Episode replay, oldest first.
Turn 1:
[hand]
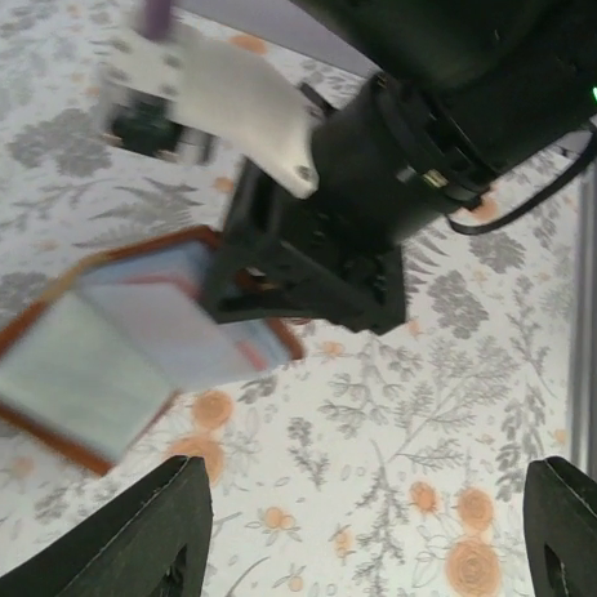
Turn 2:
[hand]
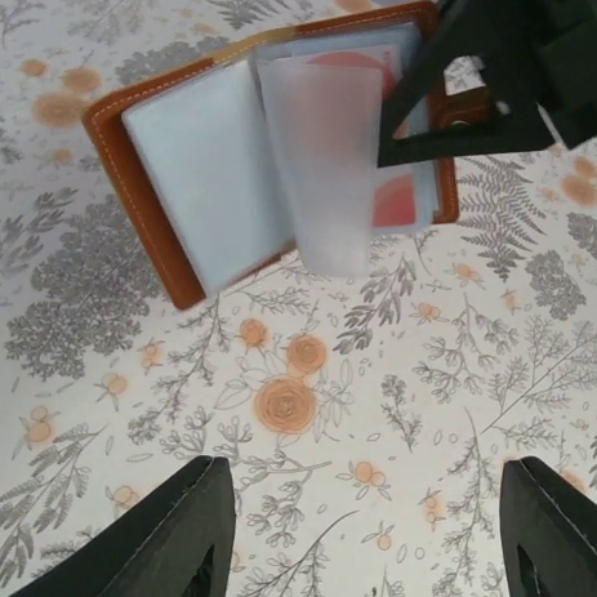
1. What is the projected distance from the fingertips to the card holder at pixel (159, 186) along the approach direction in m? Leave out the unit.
0.145
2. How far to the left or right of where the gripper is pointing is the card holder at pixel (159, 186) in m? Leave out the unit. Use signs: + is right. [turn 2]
-0.084
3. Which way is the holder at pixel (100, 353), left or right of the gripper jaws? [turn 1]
left
